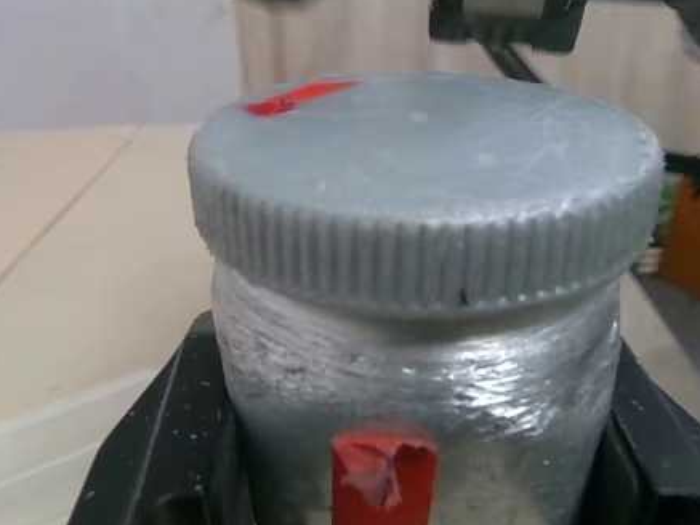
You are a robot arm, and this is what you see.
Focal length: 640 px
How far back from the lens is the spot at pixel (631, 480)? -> around 62 mm
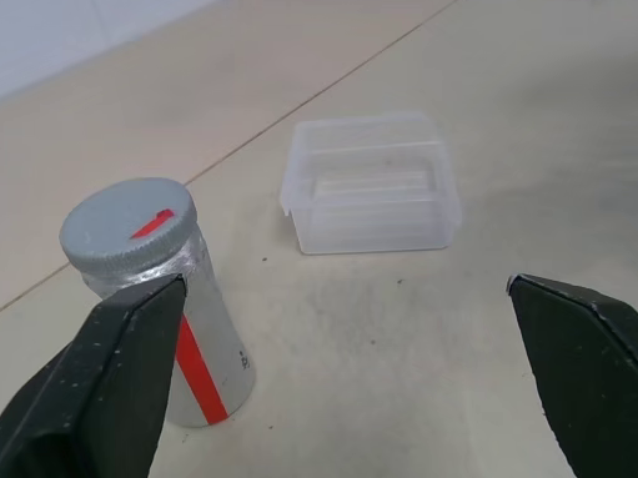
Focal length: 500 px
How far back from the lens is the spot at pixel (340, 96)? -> around 456 mm
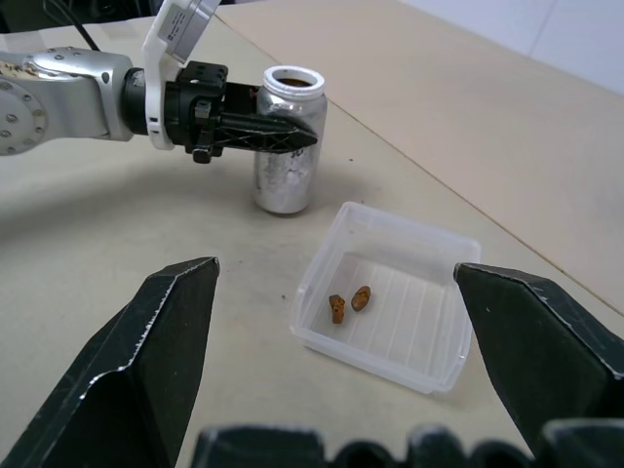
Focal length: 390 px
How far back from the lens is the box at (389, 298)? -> around 268 mm
